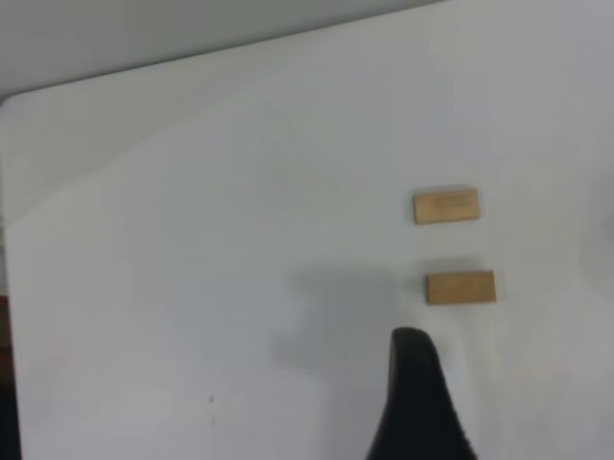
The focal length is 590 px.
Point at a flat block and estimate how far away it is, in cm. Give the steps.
Location: (446, 206)
Opposite edges: (414, 208), (478, 202)
Size in pixels = sqrt((478 - 414)^2 + (208 - 202)^2) = 64 px
Real size: about 6.3 cm
Distance from the camera = focal length * real size / size in pixels = 590 * 6.3 / 64 = 58.1 cm
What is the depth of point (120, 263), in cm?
64.1
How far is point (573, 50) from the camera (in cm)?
60.6
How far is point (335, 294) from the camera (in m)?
0.602
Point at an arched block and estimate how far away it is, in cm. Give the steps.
Location: (460, 287)
Opposite edges: (425, 289), (495, 286)
Size in pixels = sqrt((495 - 425)^2 + (289 - 286)^2) = 70 px
Real size: about 6.4 cm
Distance from the camera = focal length * real size / size in pixels = 590 * 6.4 / 70 = 53.9 cm
